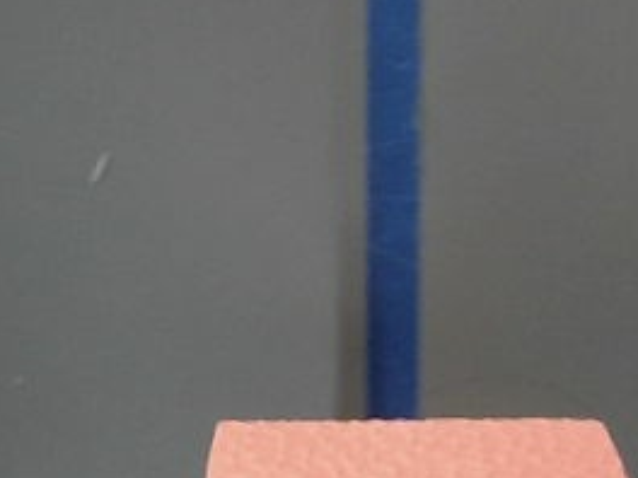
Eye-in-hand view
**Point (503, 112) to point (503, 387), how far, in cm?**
5.1 centimeters.

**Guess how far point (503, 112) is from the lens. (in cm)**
20.1 centimeters.

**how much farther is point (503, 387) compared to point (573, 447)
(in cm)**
4.1 centimeters.

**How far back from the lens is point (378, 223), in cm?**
20.6 centimeters.

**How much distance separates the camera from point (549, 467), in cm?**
16.0 centimeters.

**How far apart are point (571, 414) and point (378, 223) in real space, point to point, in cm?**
5.0 centimeters.

